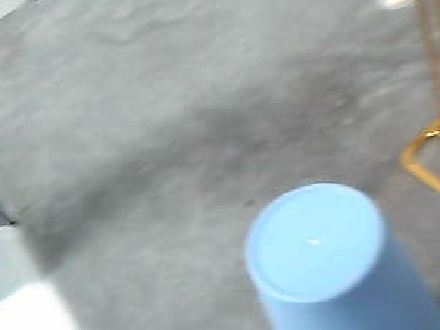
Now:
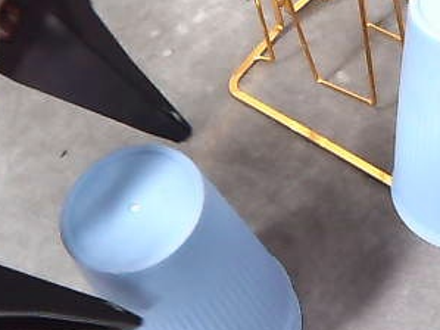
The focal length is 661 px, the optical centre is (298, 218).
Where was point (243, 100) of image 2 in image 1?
[413, 172]
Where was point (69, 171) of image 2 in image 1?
[252, 221]
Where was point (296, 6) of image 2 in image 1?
out of view
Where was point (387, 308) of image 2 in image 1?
out of view
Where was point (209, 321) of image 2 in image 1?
out of view
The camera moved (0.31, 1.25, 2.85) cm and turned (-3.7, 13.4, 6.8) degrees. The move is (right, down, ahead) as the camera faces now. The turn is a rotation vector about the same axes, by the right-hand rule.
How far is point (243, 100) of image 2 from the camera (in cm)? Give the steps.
Same point in image 1: (413, 172)
Lens distortion: small
Without the rotation = (413, 172) rotated by (3.7, -13.4, -6.8) degrees = (249, 125)
Parallax in y = 125 - 100 = 25 px
Pixels from centre = 125 - 218 = -93 px
Depth = (focal length * move down - pixels from centre * move ahead) / parallax = (661 * 1.25 - (-93) * 2.85) / 25 = (826.25 - (-265.05)) / 25 = 1091.3 / 25 = 43.7 cm
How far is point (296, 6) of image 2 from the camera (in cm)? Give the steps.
Same point in image 1: out of view, so can't triangulate
Depth ≈ 45.5 cm
